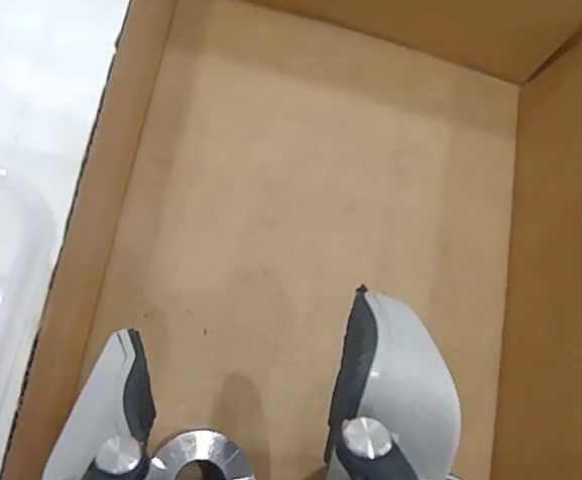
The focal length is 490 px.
Operator: How far apart are the point at (363, 135) and the cardboard box seen at (302, 172) in real space, point to point? I need it in cm.
Robot: 4.2
Operator: Give an estimate of the distance between the point at (272, 323) and the point at (291, 459). I need it in cm.
Robot: 6.4
Operator: I want to know how far the cardboard box seen at (302, 172) is from the camera. I need it in cm.
Robot: 25.9
Operator: What depth does the camera see the point at (580, 142) at? I need it in cm.
Robot: 25.0
Operator: What's the camera depth reading for the point at (291, 459)? I need it in cm.
Robot: 20.8
Operator: Let me know the depth of the point at (395, 417). I need it in cm.
Robot: 9.4
Operator: Estimate, in the real 3D scene, the distance from the point at (580, 142) to the point at (326, 33). I need it in cm.
Robot: 14.5
